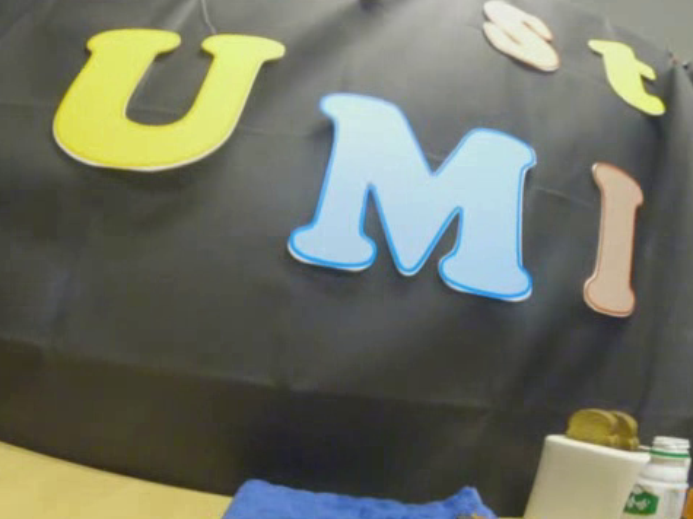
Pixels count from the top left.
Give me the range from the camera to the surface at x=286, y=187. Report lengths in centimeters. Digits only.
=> 65.6
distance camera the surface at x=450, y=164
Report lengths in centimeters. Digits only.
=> 72.2
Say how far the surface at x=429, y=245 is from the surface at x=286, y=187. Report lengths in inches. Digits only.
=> 8.9
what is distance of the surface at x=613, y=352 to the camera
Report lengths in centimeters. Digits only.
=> 70.2
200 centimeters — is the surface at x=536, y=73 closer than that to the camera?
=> Yes.
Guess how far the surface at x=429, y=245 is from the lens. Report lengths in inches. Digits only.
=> 26.5
